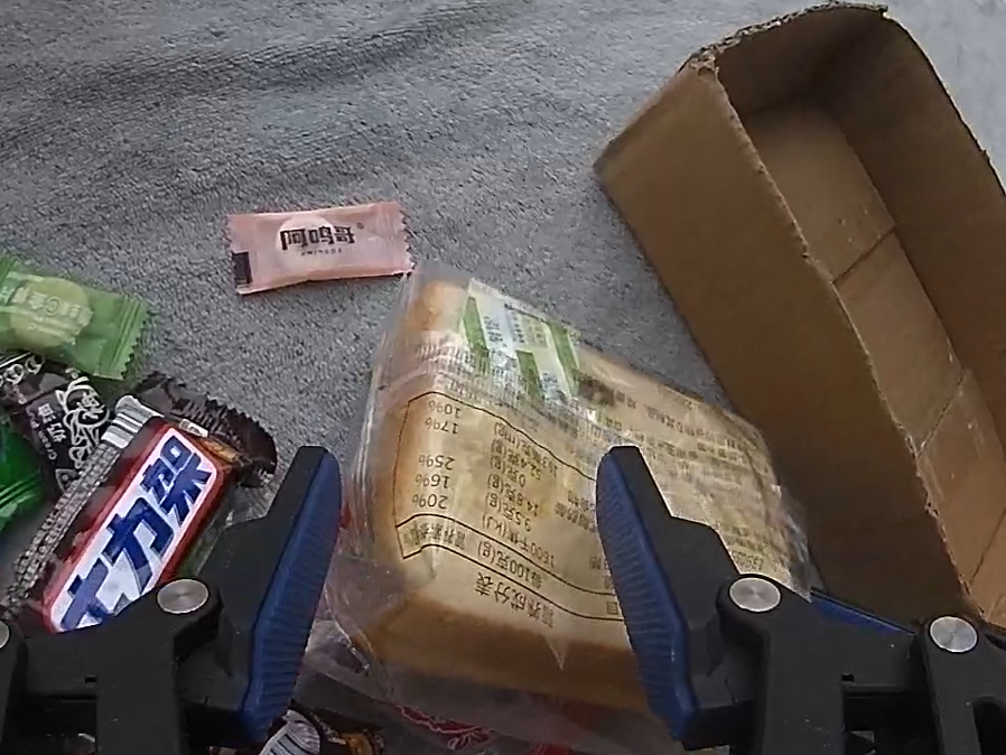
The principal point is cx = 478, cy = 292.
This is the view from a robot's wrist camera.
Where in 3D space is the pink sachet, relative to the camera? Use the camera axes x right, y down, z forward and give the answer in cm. (-3.3, -1.2, 18.6)
